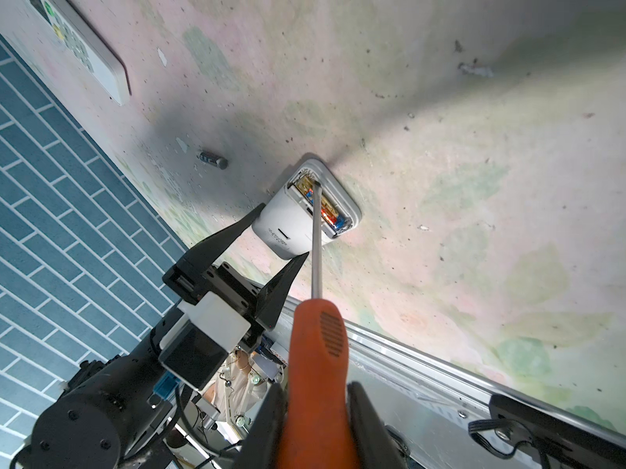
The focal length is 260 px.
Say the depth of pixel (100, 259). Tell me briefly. About 688 millimeters.
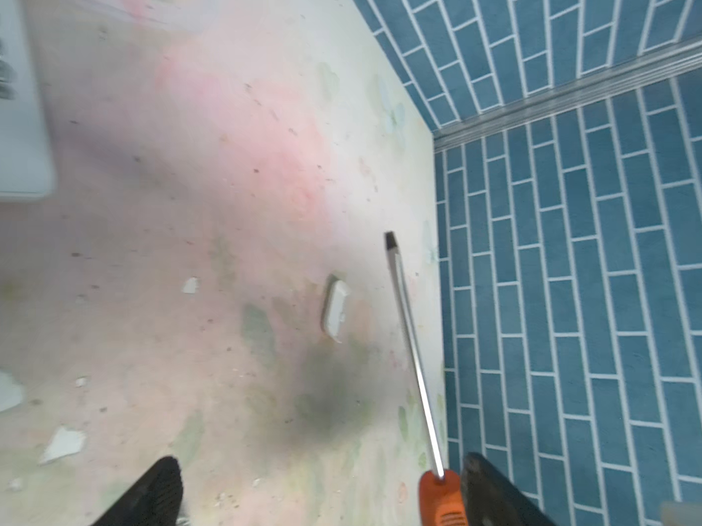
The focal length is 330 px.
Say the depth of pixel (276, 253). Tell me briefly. About 273 millimeters.
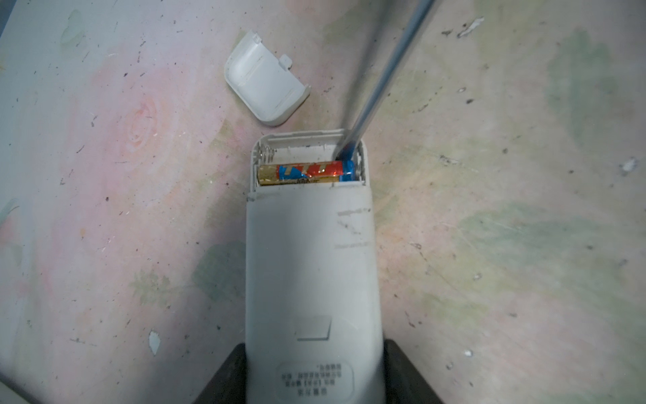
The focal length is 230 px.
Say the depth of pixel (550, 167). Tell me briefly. About 85 millimeters.
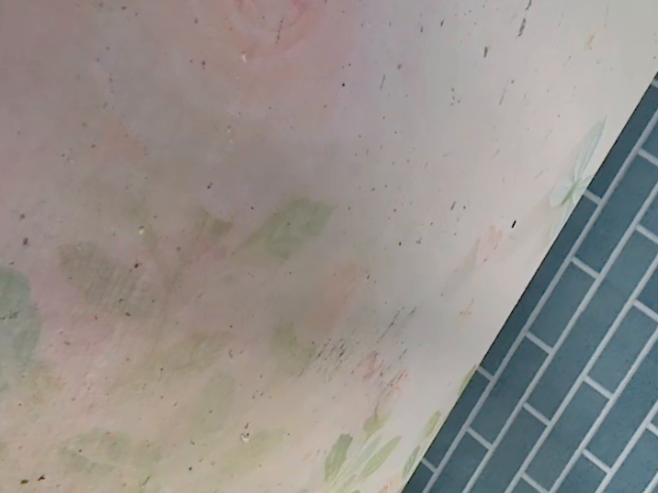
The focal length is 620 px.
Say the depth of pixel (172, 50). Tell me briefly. About 217 millimeters.
